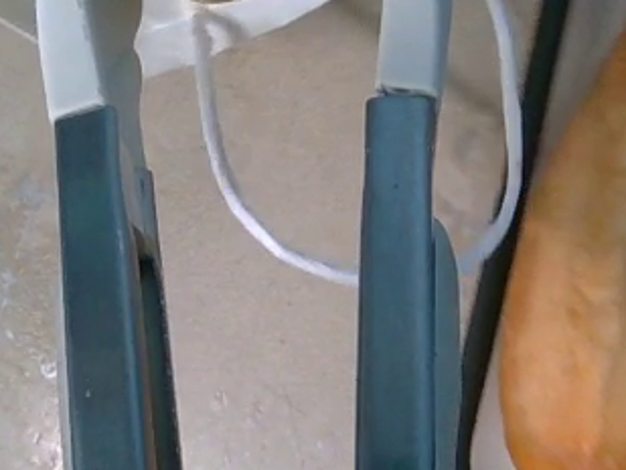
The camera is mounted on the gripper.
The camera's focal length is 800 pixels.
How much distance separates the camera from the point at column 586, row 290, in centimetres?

20.7

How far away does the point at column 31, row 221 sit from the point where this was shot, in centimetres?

28.7

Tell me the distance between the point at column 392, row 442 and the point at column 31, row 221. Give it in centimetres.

23.9

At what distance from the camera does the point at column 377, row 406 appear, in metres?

0.078

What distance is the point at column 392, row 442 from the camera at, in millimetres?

77

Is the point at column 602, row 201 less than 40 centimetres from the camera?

Yes

